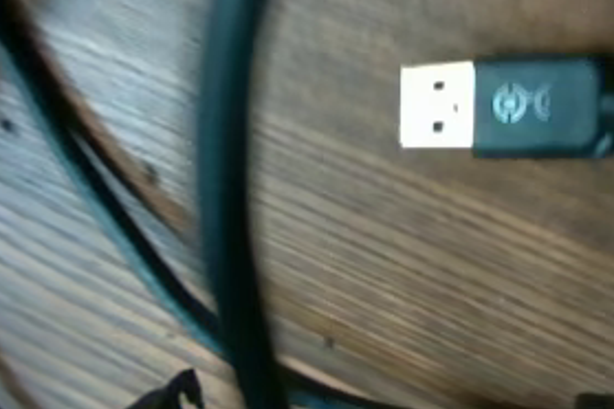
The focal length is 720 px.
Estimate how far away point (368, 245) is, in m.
0.129
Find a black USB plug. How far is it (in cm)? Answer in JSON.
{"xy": [509, 108], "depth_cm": 10.1}
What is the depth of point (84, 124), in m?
0.139
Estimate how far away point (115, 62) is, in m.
0.130
